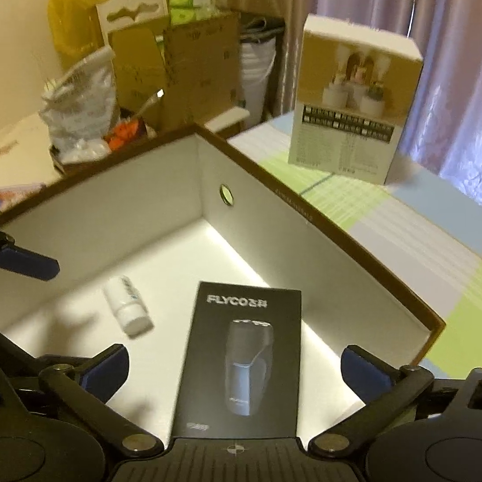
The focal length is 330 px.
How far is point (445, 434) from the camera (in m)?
0.050
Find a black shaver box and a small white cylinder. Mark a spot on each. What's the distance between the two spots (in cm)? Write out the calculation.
Black shaver box: pixel (239, 386), depth ~ 18.8 cm
Small white cylinder: pixel (125, 301), depth ~ 24.9 cm
Difference across the image ~ 9.9 cm
Depth difference = 24.9 - 18.8 = 6.1 cm
Total distance = sqrt(difference across the image**2 + depth difference**2) = sqrt(9.9**2 + 6.1**2) = 11.6 cm
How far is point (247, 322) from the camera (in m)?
0.214
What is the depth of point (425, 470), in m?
0.042
